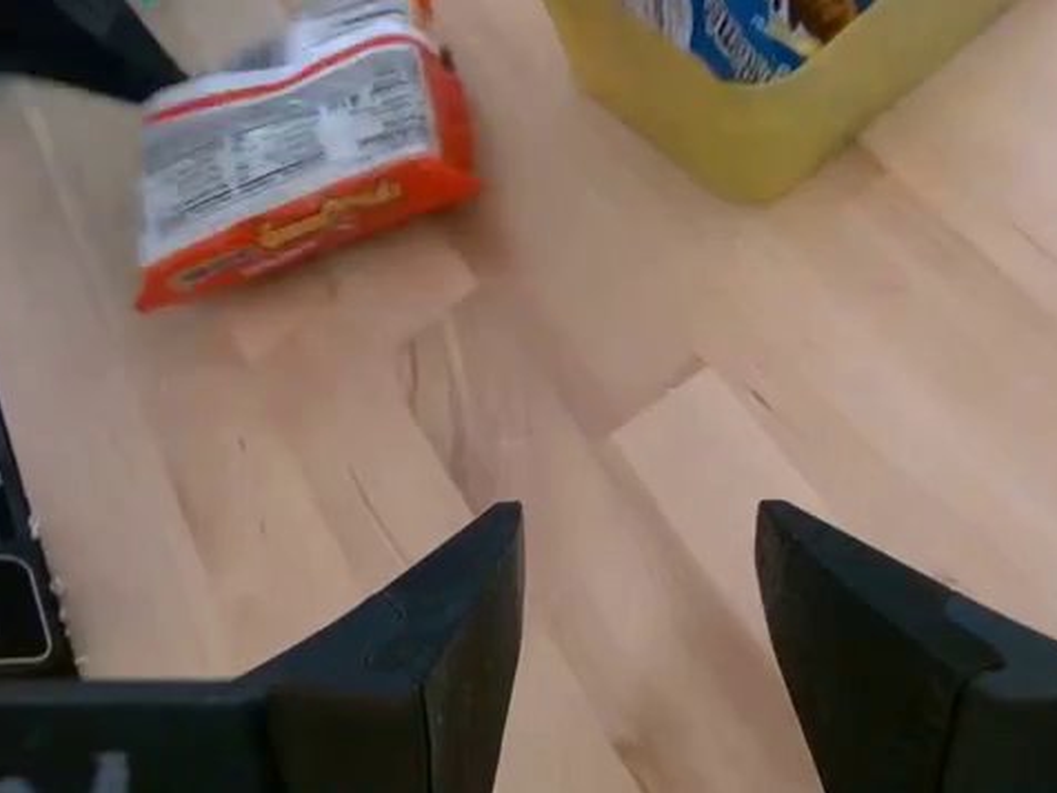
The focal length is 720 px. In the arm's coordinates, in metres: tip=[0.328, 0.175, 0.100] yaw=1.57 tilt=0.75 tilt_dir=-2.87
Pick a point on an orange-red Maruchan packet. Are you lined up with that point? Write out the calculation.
Orange-red Maruchan packet: pixel (307, 147)
Spot straight below the gripper: (709, 600)
Gap right in the image ≈ -0.131 m
Gap up in the image ≈ 0.159 m
Image right, in the arm's axes = (cos(yaw), sin(yaw)) = (cos(1.57), sin(1.57)) = (0.001, 1.000)
Image up, in the arm's axes = (-sin(yaw), cos(yaw)) = (-1.000, 0.001)
Move = gap right × image right + gap up × image up = -0.131 × (0.001, 1.000) + 0.159 × (-1.000, 0.001) = (-0.159, -0.131) m
New position = tip + move = (0.328, 0.175) + (-0.159, -0.131) = (0.169, 0.044) m
Length of the move = √((-0.159)² + (-0.131)²) = 0.206 m
Lined up (within 0.02 m)? 0.206 ≥ 0.02, so no
